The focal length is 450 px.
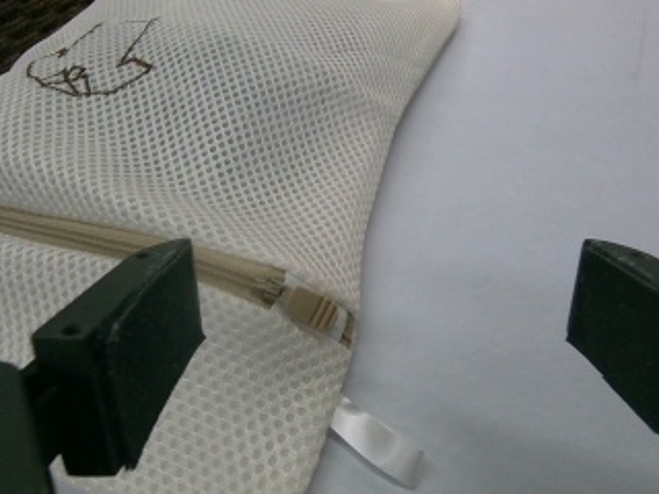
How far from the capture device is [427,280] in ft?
0.568

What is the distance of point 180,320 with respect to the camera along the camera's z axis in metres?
0.090

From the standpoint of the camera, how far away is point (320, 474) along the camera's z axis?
0.133m

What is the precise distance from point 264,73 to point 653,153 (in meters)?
0.178

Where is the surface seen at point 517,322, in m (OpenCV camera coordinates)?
(0.066, 0.026, 0.152)

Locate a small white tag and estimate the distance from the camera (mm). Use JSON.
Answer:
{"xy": [377, 439], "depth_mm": 134}

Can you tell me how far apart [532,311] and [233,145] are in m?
0.129

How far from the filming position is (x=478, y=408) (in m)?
0.135

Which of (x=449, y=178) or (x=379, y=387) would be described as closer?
(x=379, y=387)

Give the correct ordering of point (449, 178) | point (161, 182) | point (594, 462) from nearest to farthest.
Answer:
point (594, 462)
point (161, 182)
point (449, 178)

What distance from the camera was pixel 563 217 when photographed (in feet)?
0.589

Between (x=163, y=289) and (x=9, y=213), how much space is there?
13.0 centimetres

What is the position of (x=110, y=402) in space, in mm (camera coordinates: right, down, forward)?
(-31, 22, 66)

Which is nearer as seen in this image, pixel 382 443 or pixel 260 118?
pixel 382 443

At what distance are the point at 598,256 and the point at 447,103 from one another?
197 millimetres

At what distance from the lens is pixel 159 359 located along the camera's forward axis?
0.263 feet

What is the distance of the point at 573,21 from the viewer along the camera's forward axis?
0.963 ft

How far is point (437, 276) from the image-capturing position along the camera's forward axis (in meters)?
0.174
